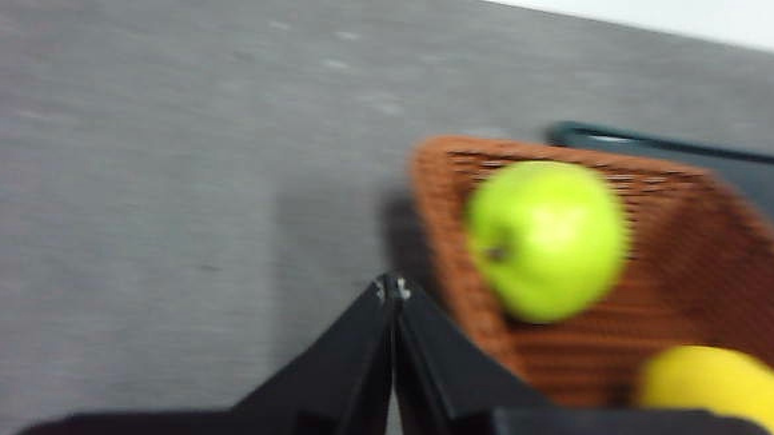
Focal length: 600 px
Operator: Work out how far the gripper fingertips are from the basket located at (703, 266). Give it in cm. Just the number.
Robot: 26.4
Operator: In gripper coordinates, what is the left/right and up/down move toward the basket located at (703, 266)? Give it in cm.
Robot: right 17.0; down 9.3
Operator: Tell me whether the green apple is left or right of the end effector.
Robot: right
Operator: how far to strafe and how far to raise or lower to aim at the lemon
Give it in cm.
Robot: right 11.9; down 7.6
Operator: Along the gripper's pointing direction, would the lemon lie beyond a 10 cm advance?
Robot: nope
